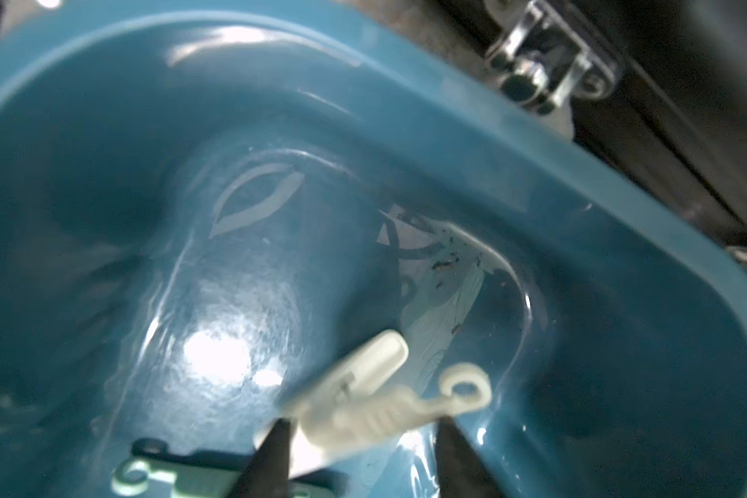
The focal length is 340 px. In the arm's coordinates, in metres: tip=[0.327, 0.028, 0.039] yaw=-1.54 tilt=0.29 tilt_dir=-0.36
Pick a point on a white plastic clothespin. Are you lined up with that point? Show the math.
White plastic clothespin: at (361, 388)
Where the gripper would land: (351, 381)
Error right in the picture ≈ 0.004 m
Error up in the picture ≈ -0.002 m
Picture right, in the arm's axes = (cos(yaw), sin(yaw)) = (cos(-1.54), sin(-1.54)) = (0.031, -1.000)
Picture up, in the arm's axes = (-sin(yaw), cos(yaw)) = (1.000, 0.031)
Move = error right × picture right + error up × picture up = 0.004 × (0.031, -1.000) + (-0.002) × (1.000, 0.031) = (-0.002, -0.004) m
Target = tip + move = (0.327, 0.028) + (-0.002, -0.004) = (0.325, 0.024) m
Length of the move = √((-0.002)² + (-0.004)²) = 0.004 m
Lined up (within 0.02 m)? 0.004 < 0.02, so yes
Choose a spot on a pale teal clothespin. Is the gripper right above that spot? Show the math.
Pale teal clothespin: at (190, 482)
Where the gripper would land: (351, 381)
Error right in the picture ≈ -0.058 m
Error up in the picture ≈ -0.034 m
Picture right, in the arm's axes = (cos(yaw), sin(yaw)) = (cos(-1.54), sin(-1.54)) = (0.031, -1.000)
Picture up, in the arm's axes = (-sin(yaw), cos(yaw)) = (1.000, 0.031)
Move = error right × picture right + error up × picture up = -0.058 × (0.031, -1.000) + (-0.034) × (1.000, 0.031) = (-0.036, 0.057) m
Target = tip + move = (0.327, 0.028) + (-0.036, 0.057) = (0.291, 0.085) m
Length of the move = √((-0.036)² + 0.057²) = 0.067 m
Lined up (within 0.02 m)? 0.067 ≥ 0.02, so no
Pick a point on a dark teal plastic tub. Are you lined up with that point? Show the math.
Dark teal plastic tub: at (24, 62)
Where the gripper would land: (351, 381)
Error right in the picture ≈ -0.050 m
Error up in the picture ≈ 0.083 m
Picture right, in the arm's axes = (cos(yaw), sin(yaw)) = (cos(-1.54), sin(-1.54)) = (0.031, -1.000)
Picture up, in the arm's axes = (-sin(yaw), cos(yaw)) = (1.000, 0.031)
Move = error right × picture right + error up × picture up = -0.050 × (0.031, -1.000) + 0.083 × (1.000, 0.031) = (0.081, 0.053) m
Target = tip + move = (0.327, 0.028) + (0.081, 0.053) = (0.408, 0.081) m
Length of the move = √(0.081² + 0.053²) = 0.097 m
Lined up (within 0.02 m)? 0.097 ≥ 0.02, so no
